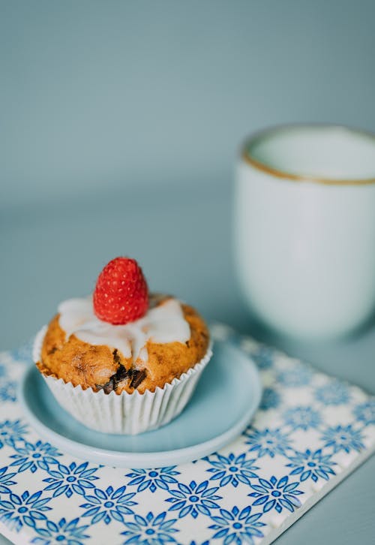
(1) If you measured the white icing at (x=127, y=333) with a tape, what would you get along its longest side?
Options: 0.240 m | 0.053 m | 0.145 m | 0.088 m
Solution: 0.053 m
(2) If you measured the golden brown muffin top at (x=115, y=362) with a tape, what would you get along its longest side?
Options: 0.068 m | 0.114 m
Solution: 0.068 m
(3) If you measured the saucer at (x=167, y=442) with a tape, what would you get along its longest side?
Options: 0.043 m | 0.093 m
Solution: 0.093 m
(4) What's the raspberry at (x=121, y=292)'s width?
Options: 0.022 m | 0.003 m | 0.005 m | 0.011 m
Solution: 0.022 m
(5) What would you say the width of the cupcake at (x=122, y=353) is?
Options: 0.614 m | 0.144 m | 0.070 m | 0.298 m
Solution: 0.070 m
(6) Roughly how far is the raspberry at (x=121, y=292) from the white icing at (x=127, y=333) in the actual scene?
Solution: 0.017 m
